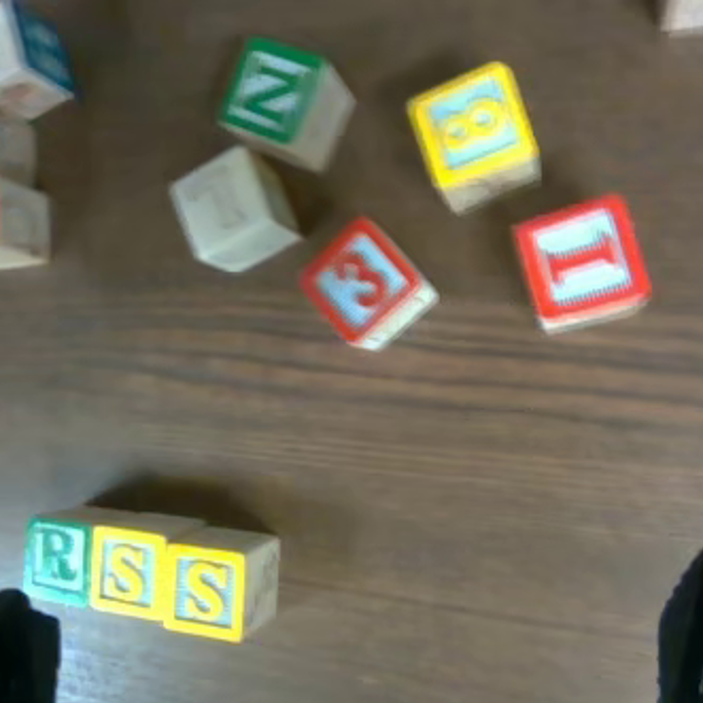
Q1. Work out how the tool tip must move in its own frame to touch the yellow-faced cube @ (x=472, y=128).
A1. 1.7 in to the right, 2.1 in up and 5.8 in forward

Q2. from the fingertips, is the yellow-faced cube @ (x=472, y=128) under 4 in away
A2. no

